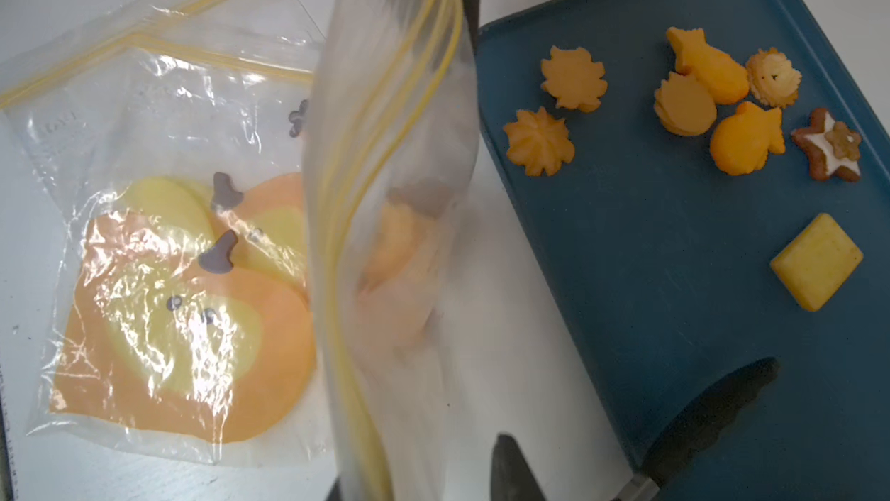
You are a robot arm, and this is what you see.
1. If a rail moved the gripper sideways until it reached the yellow square, would it carry the gripper right or left in the camera image? Return JSON.
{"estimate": "right"}
2. Does the yellow square appear somewhere other than right of the photo's centre? Return JSON.
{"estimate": "no"}
